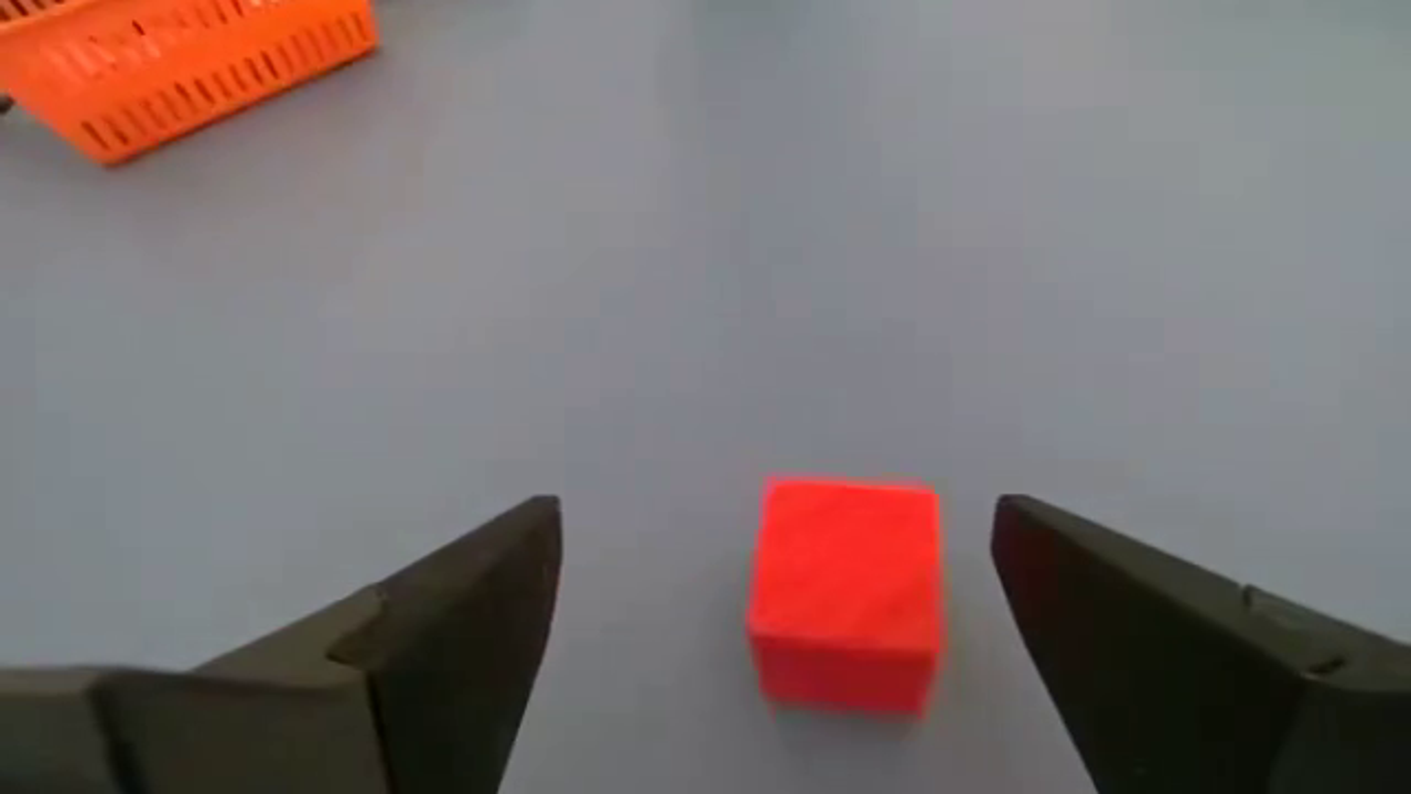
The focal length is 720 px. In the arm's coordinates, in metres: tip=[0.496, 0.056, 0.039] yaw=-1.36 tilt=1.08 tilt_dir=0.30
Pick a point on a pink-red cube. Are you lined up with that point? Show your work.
Pink-red cube: pixel (845, 594)
Where the gripper would land, going straight down: (781, 554)
Offset right in the image ≈ 0.009 m
Offset up in the image ≈ -0.008 m
Image right, in the arm's axes = (cos(yaw), sin(yaw)) = (cos(-1.36), sin(-1.36)) = (0.209, -0.978)
Image up, in the arm's axes = (-sin(yaw), cos(yaw)) = (0.978, 0.209)
Move = offset right · image right + offset up · image up = 0.009 · (0.209, -0.978) + (-0.008) · (0.978, 0.209) = (-0.006, -0.010) m
New position = tip + move = (0.496, 0.056) + (-0.006, -0.010) = (0.490, 0.046) m
Length of the move = √((-0.006)² + (-0.010)²) = 0.012 m
Lined up (within 0.02 m)? 0.012 < 0.02, so yes
